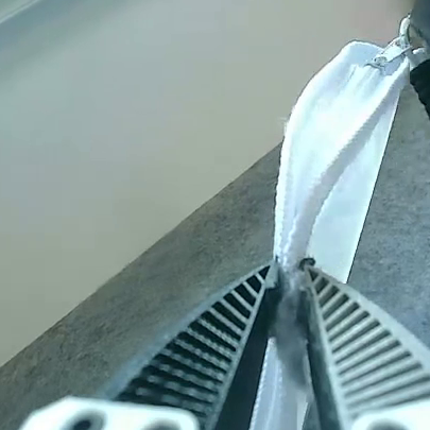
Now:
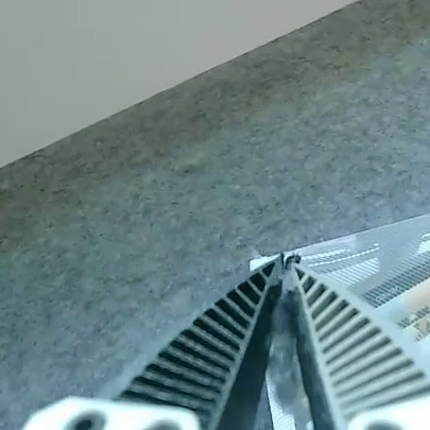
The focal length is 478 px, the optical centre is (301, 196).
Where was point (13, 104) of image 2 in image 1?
[32, 287]
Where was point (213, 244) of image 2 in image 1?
hidden
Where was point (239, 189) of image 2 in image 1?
hidden
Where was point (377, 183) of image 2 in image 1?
[371, 280]
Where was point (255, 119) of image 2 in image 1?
[250, 244]
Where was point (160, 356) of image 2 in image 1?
on the gripper
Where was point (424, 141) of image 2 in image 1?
[403, 230]
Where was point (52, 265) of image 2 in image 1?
hidden
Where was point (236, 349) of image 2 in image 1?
on the gripper
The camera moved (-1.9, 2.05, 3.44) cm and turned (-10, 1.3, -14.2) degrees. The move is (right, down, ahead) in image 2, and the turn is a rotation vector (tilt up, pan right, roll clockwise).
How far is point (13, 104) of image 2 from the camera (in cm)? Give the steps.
Same point in image 1: (32, 287)
Lens distortion: small
With the camera's turn undone = (32, 287) rotated by (10, -1.3, 14.2) degrees = (15, 134)
Parallax in y = 134 − 104 = 30 px
Pixels from centre = 134 − 196 = -62 px
Depth = (focal length × move down − pixels from centre × move ahead) / parallax = (478 × 2.05 − (-62) × 3.44) / 30 = (979.9 − (-213.28)) / 30 = 1193.18 / 30 = 39.8 cm
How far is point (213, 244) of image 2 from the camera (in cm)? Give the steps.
Same point in image 1: hidden, so can't triangulate
Depth by eye ≈ 32.9 cm
